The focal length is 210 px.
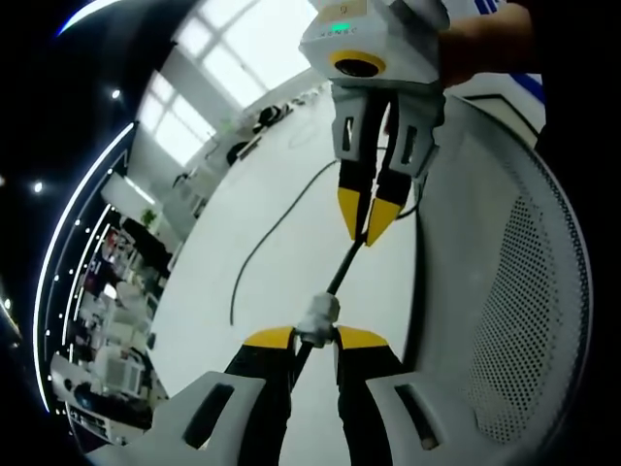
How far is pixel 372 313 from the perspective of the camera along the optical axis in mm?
306

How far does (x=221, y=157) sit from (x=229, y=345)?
1554 mm

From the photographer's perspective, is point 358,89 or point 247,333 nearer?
point 358,89

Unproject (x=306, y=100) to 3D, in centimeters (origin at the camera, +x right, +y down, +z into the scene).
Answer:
(-5.2, -94.6, 122.9)

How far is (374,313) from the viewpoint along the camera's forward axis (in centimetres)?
30.3

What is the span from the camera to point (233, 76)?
1.837 metres

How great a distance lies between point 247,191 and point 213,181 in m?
2.554

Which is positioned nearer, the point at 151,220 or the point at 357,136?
the point at 357,136

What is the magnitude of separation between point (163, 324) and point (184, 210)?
82.0 centimetres

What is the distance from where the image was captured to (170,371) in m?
0.499

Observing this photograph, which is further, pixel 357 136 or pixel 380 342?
pixel 357 136

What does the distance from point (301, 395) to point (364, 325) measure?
6.71 inches

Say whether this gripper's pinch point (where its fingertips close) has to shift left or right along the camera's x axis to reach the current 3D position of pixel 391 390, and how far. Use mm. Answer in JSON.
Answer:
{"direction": "right", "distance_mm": 21}

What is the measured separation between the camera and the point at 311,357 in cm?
31.3

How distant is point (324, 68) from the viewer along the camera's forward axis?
0.293 ft

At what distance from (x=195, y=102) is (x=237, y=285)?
118.62 inches

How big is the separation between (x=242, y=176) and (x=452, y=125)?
1.053m

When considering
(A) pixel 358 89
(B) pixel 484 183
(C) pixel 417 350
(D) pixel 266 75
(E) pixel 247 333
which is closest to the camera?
(A) pixel 358 89

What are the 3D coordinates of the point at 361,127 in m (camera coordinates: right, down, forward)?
(0.034, -0.076, 0.130)

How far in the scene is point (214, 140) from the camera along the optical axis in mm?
2717

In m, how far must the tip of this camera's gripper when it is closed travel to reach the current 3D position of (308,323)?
0.012

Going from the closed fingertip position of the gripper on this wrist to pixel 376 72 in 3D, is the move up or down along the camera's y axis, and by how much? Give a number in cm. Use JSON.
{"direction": "up", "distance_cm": 14.2}

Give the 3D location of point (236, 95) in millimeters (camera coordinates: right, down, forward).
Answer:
(-1001, -1799, 2079)

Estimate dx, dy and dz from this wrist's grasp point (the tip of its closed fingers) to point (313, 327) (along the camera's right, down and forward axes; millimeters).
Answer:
(-3, -6, -9)

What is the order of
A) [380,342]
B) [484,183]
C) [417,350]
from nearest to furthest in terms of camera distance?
[380,342]
[484,183]
[417,350]

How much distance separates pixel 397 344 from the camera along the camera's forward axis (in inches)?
10.00

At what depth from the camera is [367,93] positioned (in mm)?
115
